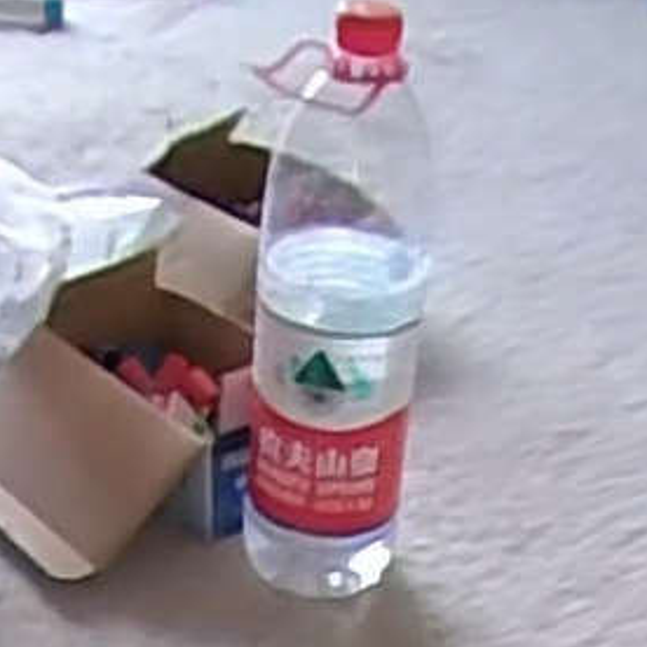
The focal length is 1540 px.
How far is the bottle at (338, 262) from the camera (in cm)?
82.3
